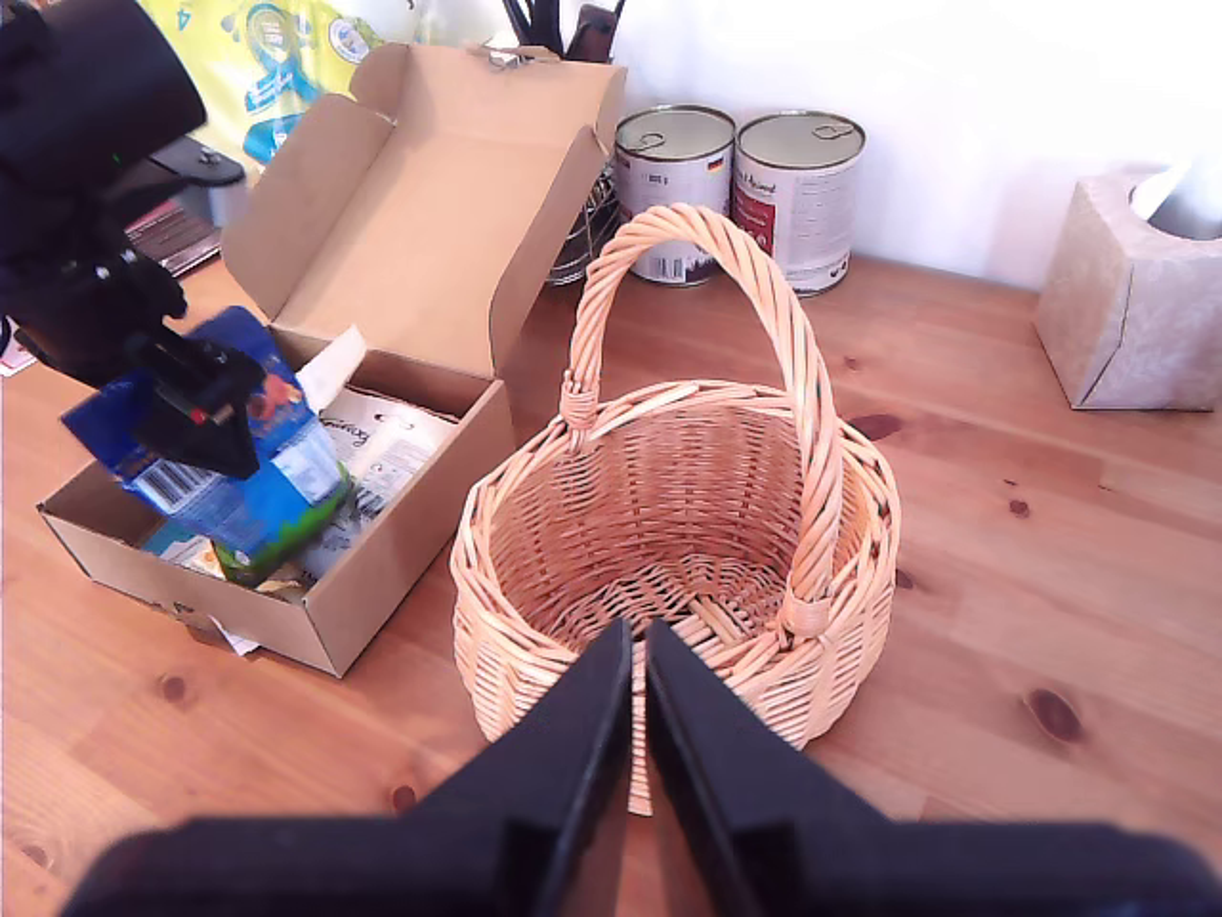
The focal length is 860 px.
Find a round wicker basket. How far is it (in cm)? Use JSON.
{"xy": [671, 554], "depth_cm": 52.3}
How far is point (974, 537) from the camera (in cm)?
53.5
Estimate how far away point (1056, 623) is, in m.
0.487
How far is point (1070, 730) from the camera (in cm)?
44.0
